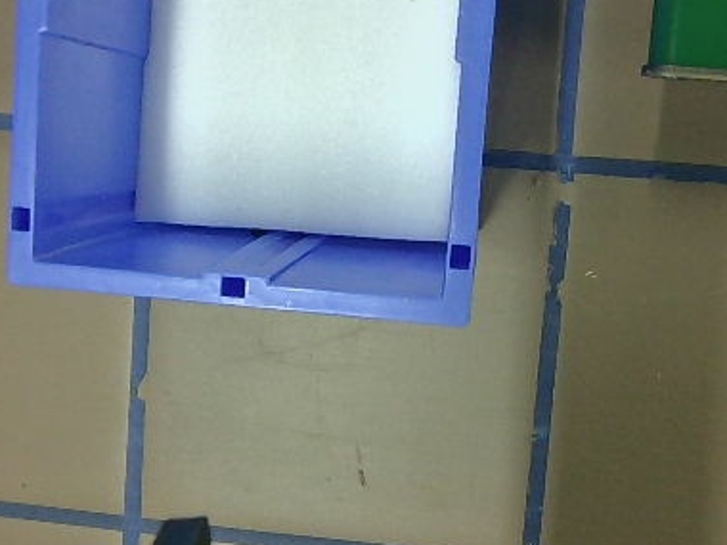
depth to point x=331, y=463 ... 21.2 in
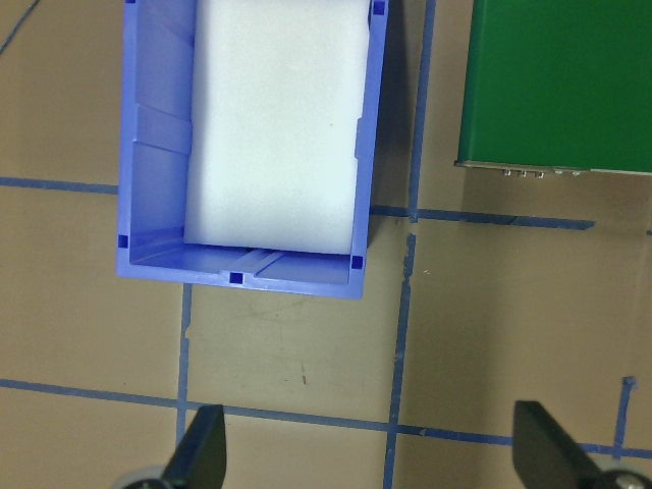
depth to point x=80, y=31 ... 20.1 in
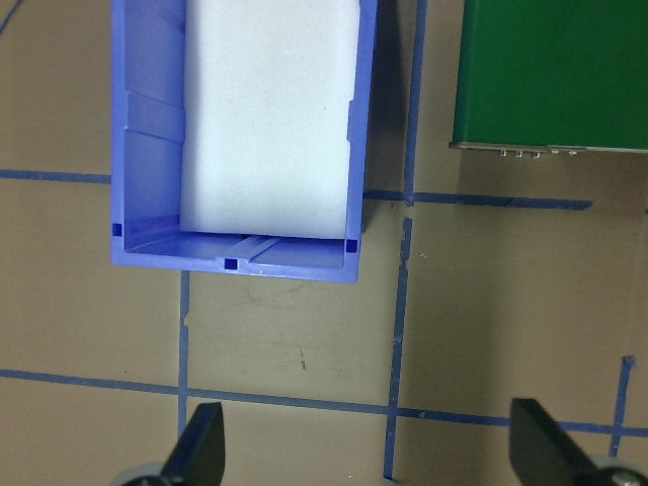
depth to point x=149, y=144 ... 16.2 in
